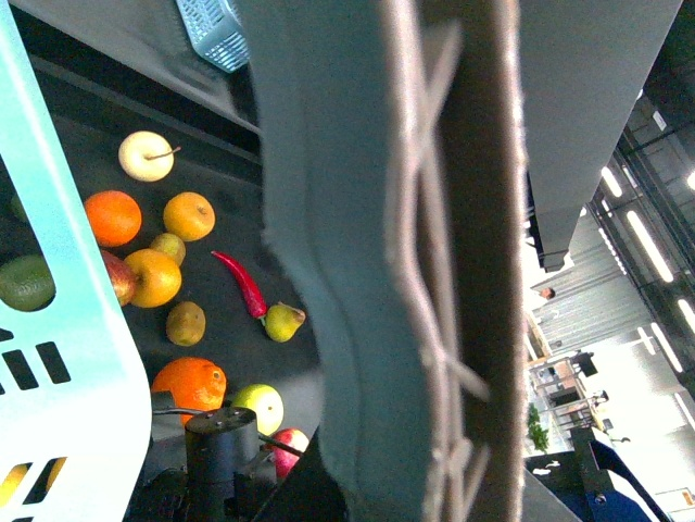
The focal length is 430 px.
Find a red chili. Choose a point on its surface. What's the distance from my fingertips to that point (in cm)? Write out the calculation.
Where the fingertips would meet: pixel (384, 356), depth ≈ 10.2 cm
Red chili: pixel (241, 284), depth ≈ 80.6 cm
Forward = object depth − fingertip depth = 80.6 − 10.2 = 70.4 cm
Right of the fingertips ≈ -20.4 cm
Down from the fingertips ≈ 1.4 cm
Distance = √(forward² + right² + down²) = √(70.4² + (-20.4)² + 1.4²) = 73.3 cm
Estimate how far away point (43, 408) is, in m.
0.216
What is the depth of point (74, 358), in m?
0.203
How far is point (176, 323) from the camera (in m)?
0.612
